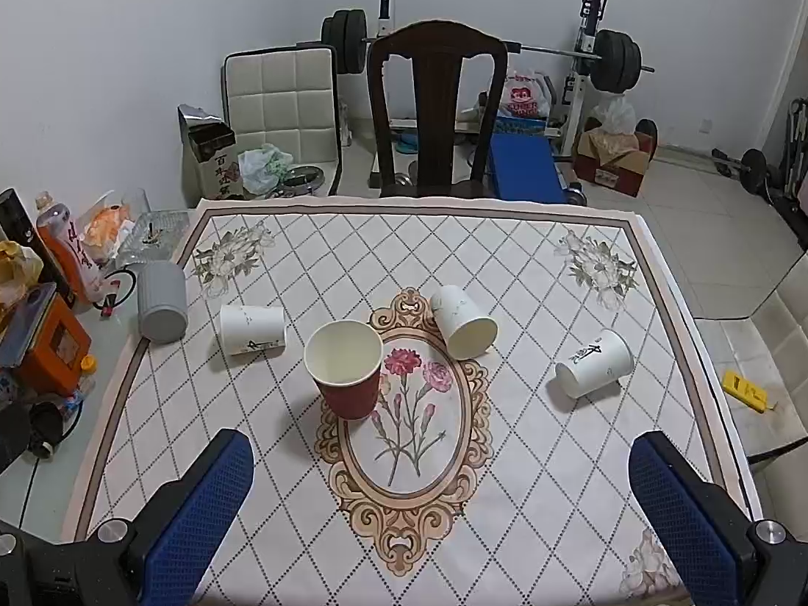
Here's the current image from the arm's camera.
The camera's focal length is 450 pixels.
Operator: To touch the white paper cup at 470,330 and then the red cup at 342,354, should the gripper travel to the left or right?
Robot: Left
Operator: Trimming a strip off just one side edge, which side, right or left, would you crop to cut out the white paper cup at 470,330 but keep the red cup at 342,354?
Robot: Right
